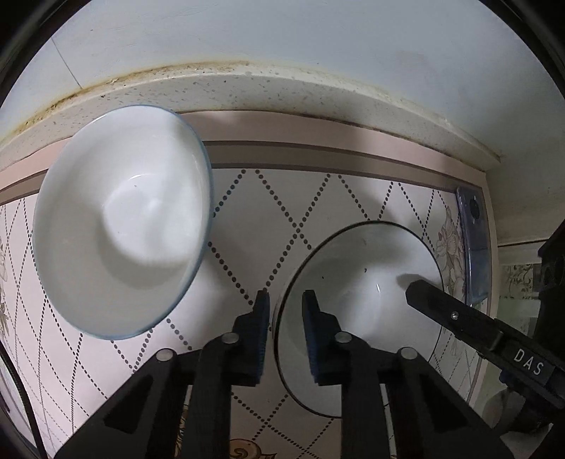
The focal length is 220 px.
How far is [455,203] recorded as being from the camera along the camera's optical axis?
0.211 meters

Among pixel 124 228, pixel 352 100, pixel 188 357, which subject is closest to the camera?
pixel 188 357

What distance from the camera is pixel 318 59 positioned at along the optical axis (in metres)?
0.129

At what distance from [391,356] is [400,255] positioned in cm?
9.1

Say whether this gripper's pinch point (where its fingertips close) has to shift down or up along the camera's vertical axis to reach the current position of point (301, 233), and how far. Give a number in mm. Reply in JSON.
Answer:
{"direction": "up", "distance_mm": 39}

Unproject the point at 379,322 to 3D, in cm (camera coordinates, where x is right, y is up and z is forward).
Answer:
(7.8, -6.7, 15.4)

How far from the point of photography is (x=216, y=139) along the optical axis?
153 millimetres

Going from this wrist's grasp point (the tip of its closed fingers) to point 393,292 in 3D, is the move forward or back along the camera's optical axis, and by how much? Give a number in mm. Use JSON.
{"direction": "forward", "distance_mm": 22}

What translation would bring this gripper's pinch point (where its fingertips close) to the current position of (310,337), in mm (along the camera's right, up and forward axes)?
(12, -6, -47)

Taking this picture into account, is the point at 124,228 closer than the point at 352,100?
Yes

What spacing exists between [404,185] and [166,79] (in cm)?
23.7

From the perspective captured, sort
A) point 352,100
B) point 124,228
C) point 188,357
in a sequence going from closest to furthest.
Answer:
point 188,357 → point 124,228 → point 352,100

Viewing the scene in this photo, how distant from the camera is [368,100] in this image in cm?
16.4

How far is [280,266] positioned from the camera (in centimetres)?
15.3

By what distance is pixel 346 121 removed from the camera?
0.186 metres

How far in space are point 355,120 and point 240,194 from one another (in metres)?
0.139

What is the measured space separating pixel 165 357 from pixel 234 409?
0.114 m

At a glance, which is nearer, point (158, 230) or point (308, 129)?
point (158, 230)

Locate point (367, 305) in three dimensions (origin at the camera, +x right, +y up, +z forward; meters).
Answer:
(0.067, -0.053, 0.157)

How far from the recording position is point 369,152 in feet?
0.603

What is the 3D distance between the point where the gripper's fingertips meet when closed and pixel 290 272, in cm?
2.6

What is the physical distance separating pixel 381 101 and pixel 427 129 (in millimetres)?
83

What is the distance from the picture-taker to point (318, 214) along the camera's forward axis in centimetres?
16.4

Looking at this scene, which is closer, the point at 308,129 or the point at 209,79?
the point at 209,79

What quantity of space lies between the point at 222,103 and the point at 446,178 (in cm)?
26.9

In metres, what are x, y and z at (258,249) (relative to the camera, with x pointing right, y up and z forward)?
(-0.017, -0.007, 0.151)

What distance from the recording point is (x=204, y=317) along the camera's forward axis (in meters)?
0.137
